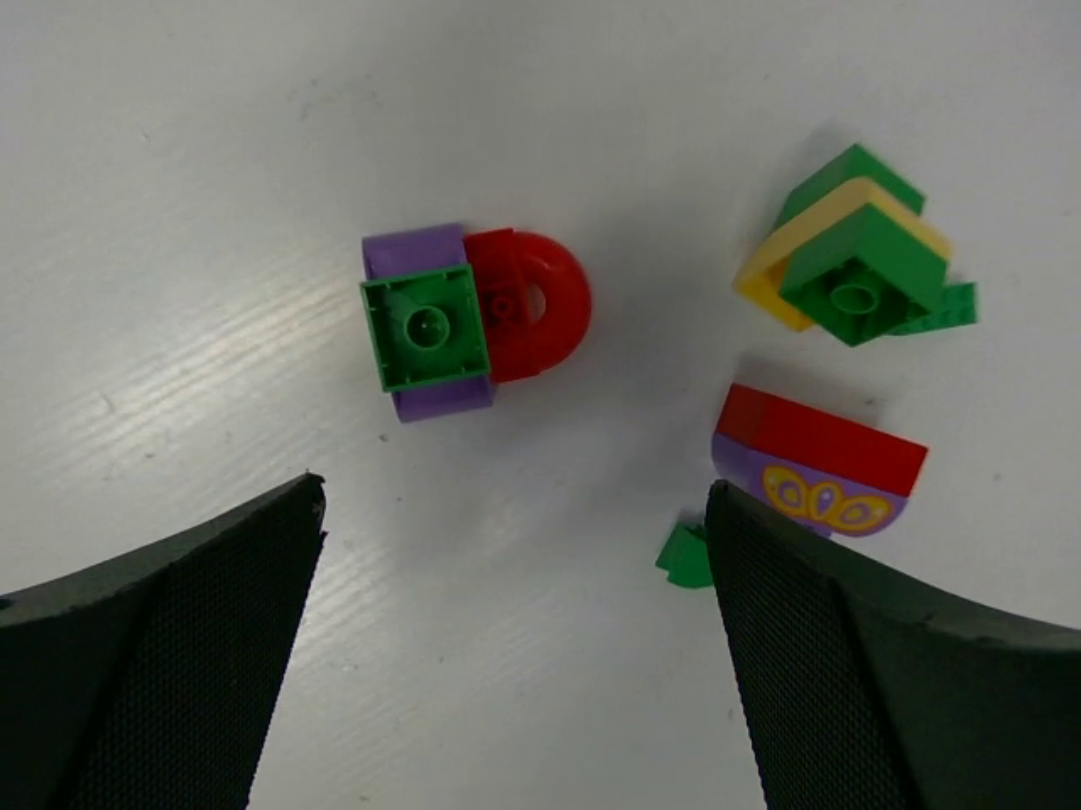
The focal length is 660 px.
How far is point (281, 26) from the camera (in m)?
0.208
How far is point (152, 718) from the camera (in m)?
0.084
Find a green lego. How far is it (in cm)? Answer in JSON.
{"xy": [426, 328], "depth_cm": 19.4}
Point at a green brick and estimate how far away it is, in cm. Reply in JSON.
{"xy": [865, 277], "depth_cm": 18.6}
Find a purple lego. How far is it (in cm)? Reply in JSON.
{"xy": [823, 502], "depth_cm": 22.5}
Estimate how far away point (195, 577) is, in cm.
9.4
